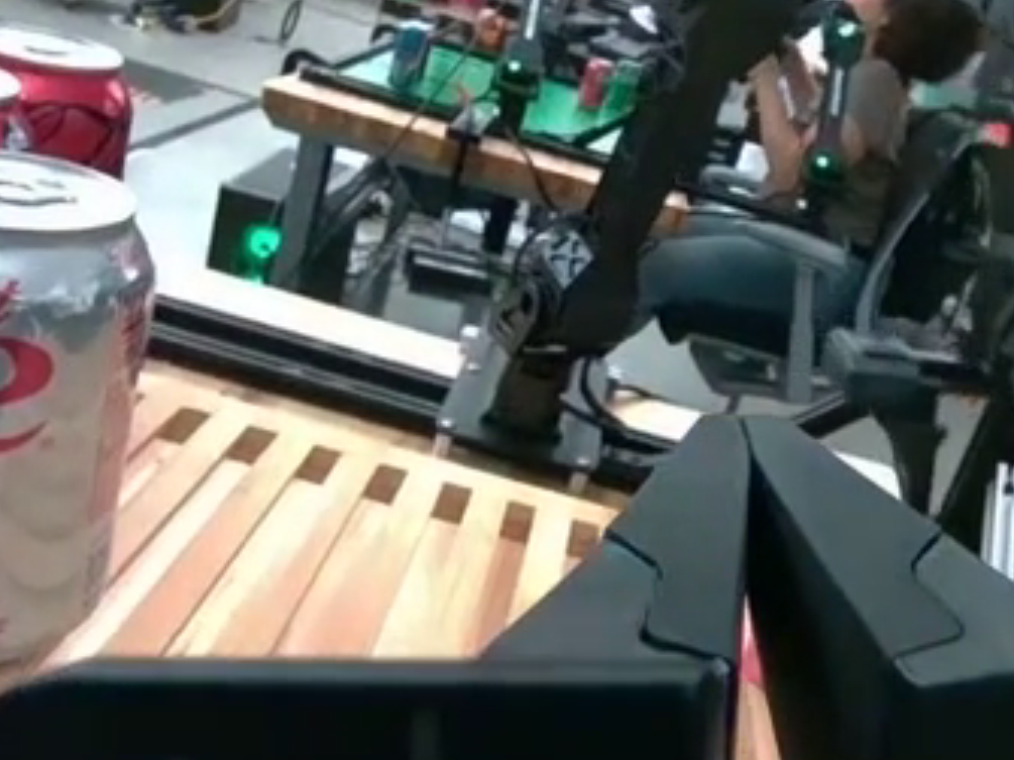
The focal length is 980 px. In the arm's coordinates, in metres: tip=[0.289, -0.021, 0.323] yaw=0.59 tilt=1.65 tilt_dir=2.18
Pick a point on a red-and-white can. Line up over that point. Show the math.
Red-and-white can: at (1, 225)
Where the gripper would land: below the picture
Gap right in the picture ≈ -0.152 m
Gap up in the picture ≈ 0.114 m
Picture right, in the arm's axes = (cos(yaw), sin(yaw)) = (cos(0.59), sin(0.59)) = (0.831, 0.556)
Picture up, in the arm's axes = (-sin(yaw), cos(yaw)) = (-0.556, 0.831)
Move = gap right × picture right + gap up × picture up = -0.152 × (0.831, 0.556) + 0.114 × (-0.556, 0.831) = (-0.190, 0.010) m
Target = tip + move = (0.289, -0.021) + (-0.190, 0.010) = (0.099, -0.011) m
Length of the move = √((-0.190)² + 0.010²) = 0.190 m
Lined up before the move (within 0.02 m)? 0.190 ≥ 0.02, so no
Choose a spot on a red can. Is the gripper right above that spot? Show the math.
Red can: at (68, 71)
Where the gripper would land: below the picture
Gap right in the picture ≈ -0.217 m
Gap up in the picture ≈ 0.250 m
Picture right, in the arm's axes = (cos(yaw), sin(yaw)) = (cos(0.59), sin(0.59)) = (0.831, 0.556)
Picture up, in the arm's axes = (-sin(yaw), cos(yaw)) = (-0.556, 0.831)
Move = gap right × picture right + gap up × picture up = -0.217 × (0.831, 0.556) + 0.250 × (-0.556, 0.831) = (-0.319, 0.087) m
Target = tip + move = (0.289, -0.021) + (-0.319, 0.087) = (-0.030, 0.066) m
Length of the move = √((-0.319)² + 0.087²) = 0.331 m
Lined up (within 0.02 m)? 0.331 ≥ 0.02, so no
